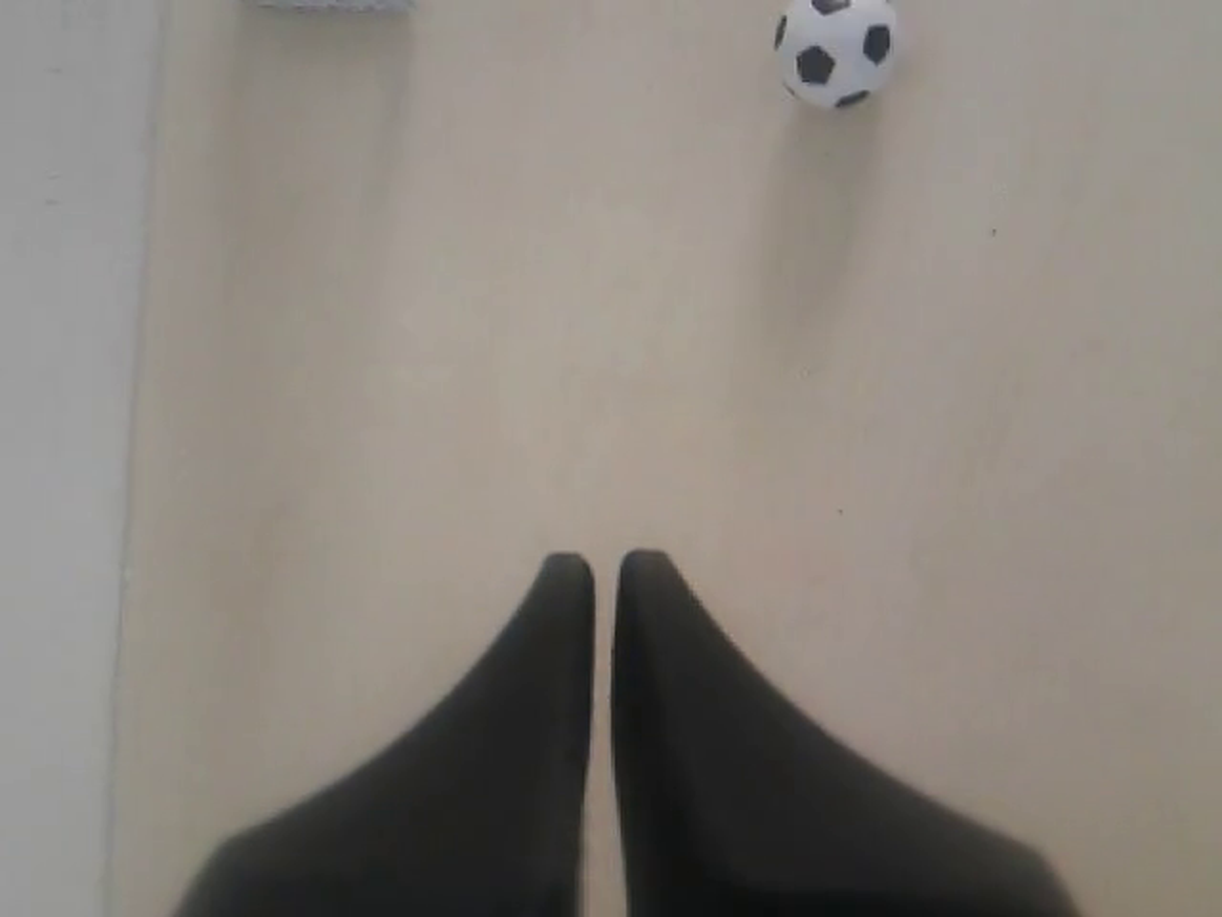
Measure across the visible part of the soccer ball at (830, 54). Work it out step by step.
Actual size ≈ 3.3 cm
Endpoints: (776, 54), (896, 54)
Apparent size = 896 - 776 = 120 px
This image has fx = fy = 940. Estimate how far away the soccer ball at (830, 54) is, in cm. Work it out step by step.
Distance from the camera = focal length · actual size / apparent size = 940 · 3.3 / 120 = 25.9 cm
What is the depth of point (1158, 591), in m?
0.262
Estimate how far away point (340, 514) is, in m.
0.404
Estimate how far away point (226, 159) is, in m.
0.419
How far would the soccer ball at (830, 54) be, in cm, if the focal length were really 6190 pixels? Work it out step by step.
Distance from the camera = focal length · actual size / apparent size = 6190 · 3.3 / 120 = 170.2 cm
